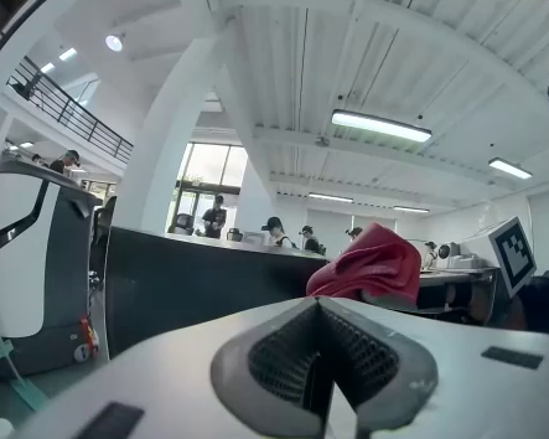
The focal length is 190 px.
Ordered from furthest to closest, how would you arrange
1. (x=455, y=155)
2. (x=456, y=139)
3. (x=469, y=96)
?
(x=455, y=155) → (x=456, y=139) → (x=469, y=96)

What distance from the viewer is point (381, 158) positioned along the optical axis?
247.0cm

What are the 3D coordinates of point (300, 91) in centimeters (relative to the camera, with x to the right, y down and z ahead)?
(24.4, -145.1, 183.4)

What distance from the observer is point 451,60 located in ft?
2.71

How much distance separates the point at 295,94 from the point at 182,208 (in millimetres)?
6183

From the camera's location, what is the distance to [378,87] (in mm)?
1479

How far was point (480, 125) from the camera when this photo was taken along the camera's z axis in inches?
51.95

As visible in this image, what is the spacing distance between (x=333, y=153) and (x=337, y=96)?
1316 mm

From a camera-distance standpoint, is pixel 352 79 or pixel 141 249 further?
pixel 352 79

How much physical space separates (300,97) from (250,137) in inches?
38.51

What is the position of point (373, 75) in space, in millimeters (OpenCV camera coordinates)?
(909, -1421, 1350)

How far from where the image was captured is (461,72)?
2.874ft

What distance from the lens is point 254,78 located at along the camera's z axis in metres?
1.77

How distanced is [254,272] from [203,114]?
7631 mm

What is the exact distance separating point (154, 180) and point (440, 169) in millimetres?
3766

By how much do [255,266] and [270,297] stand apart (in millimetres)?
47

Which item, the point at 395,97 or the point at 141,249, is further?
the point at 395,97

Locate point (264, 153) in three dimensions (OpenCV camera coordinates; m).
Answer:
(-0.213, -1.254, 3.462)

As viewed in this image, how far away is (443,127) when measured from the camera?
1651 millimetres

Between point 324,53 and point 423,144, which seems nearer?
point 324,53

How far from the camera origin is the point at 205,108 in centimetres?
601.8

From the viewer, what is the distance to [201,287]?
10.09 inches

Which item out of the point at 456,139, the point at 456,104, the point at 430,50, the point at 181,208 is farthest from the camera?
the point at 181,208
